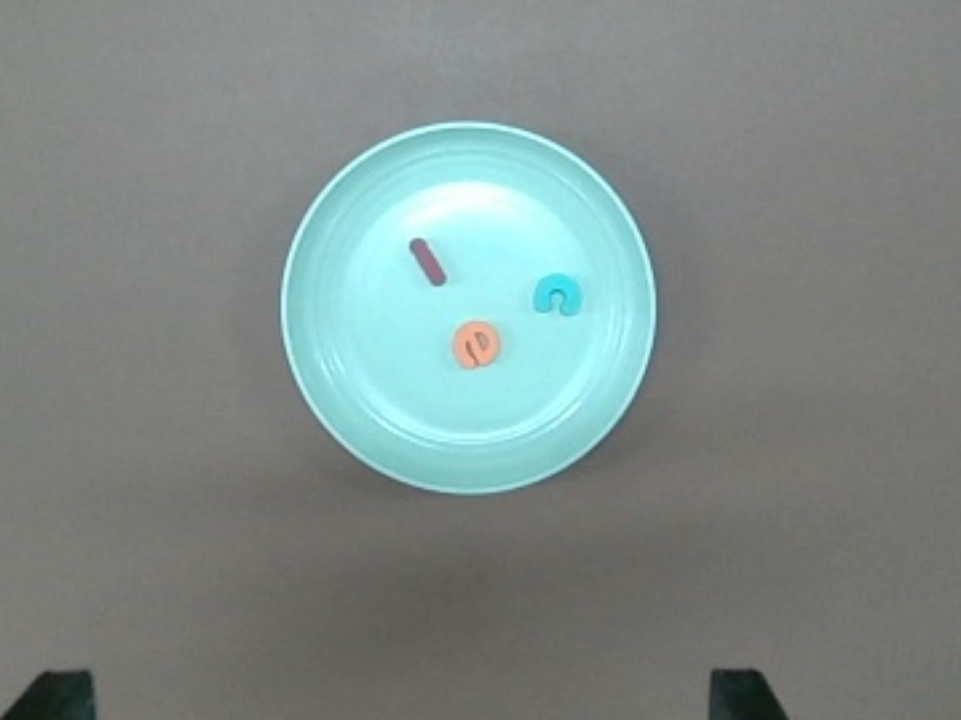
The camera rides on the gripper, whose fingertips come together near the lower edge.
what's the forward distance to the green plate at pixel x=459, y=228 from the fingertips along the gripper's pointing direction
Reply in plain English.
The green plate at pixel x=459, y=228 lies ahead of the gripper tips, along the gripper axis, by 406 mm.
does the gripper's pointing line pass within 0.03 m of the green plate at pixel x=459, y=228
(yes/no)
No.
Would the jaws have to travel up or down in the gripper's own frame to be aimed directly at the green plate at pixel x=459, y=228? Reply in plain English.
To aim directly at the green plate at pixel x=459, y=228, the end effector must shift, in its own frame, up.
